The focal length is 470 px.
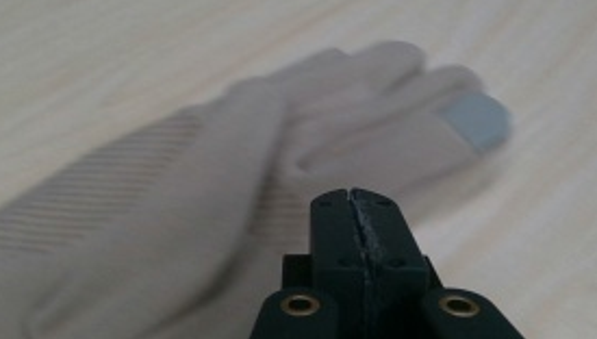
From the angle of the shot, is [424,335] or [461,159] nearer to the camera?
[424,335]

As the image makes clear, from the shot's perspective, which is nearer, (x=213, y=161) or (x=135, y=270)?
(x=135, y=270)

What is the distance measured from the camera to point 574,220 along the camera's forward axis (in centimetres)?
16.1

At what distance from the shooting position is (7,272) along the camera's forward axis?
0.147 m

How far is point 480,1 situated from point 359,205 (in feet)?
0.577

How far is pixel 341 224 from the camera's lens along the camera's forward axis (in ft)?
0.298

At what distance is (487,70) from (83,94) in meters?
0.167

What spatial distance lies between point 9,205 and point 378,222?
0.443 feet

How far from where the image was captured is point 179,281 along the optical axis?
0.452 ft

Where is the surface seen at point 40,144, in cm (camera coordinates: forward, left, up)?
(17.7, 9.6, 0.9)

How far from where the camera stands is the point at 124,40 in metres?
0.210

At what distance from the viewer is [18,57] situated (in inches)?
8.01

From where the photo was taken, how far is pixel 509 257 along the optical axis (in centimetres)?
15.3

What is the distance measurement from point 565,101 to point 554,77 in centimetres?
1.4

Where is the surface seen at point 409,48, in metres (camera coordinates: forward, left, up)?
(0.209, -0.049, 0.052)

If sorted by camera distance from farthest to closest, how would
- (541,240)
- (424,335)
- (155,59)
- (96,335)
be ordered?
1. (155,59)
2. (541,240)
3. (96,335)
4. (424,335)

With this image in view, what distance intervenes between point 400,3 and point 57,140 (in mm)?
162

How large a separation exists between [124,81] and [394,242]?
0.494ft

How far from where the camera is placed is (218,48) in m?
0.207

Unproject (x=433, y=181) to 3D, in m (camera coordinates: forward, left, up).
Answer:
(0.169, -0.049, -0.004)

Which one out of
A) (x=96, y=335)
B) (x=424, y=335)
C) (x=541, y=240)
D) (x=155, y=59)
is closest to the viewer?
(x=424, y=335)

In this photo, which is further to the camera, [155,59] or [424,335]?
[155,59]

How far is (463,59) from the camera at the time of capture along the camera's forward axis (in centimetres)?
20.6
